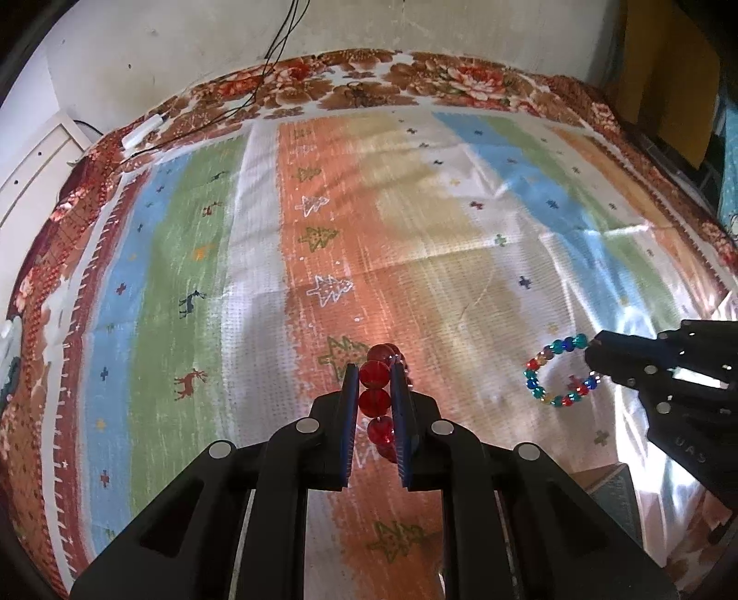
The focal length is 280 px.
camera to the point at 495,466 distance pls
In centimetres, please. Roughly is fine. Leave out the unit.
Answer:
6
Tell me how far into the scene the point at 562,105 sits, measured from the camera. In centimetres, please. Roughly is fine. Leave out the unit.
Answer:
61
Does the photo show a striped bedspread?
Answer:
Yes
